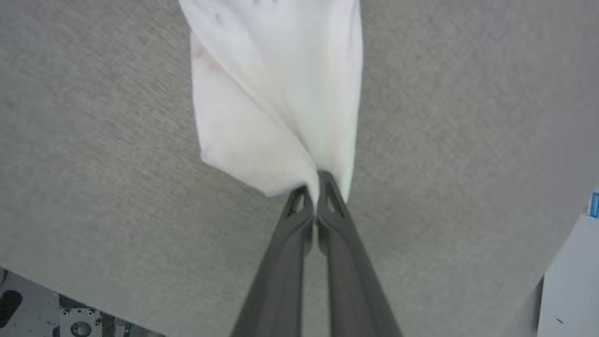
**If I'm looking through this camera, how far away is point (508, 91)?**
Somewhere near 6.4 inches.

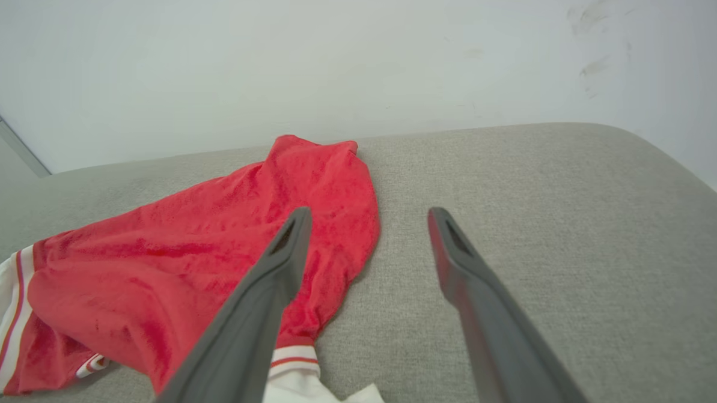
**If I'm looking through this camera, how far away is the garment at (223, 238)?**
Somewhere near 10.3 inches.

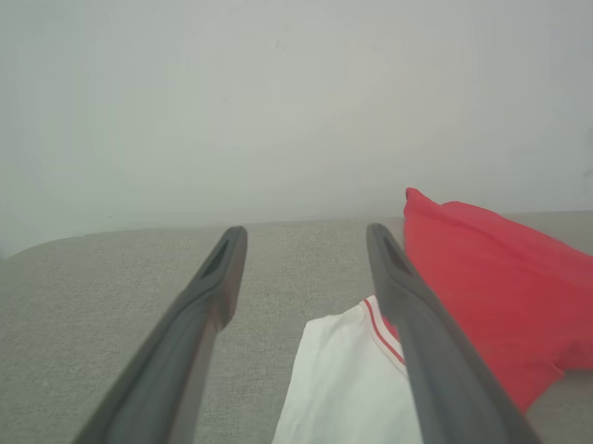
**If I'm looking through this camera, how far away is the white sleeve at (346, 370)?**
Somewhere near 9.2 inches.

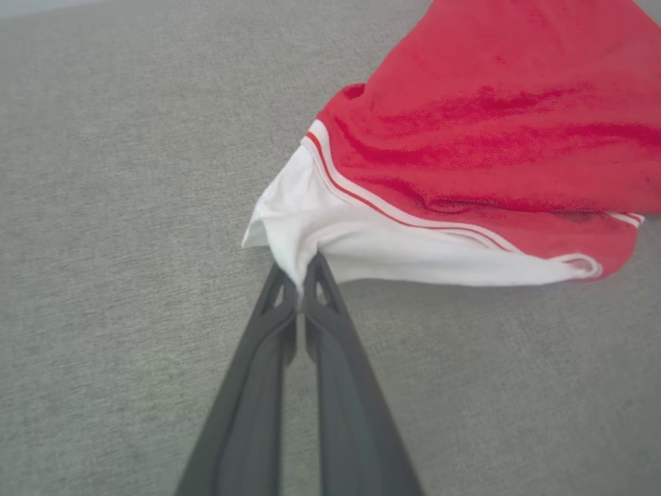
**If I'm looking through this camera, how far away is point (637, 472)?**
Somewhere near 6.6 inches.

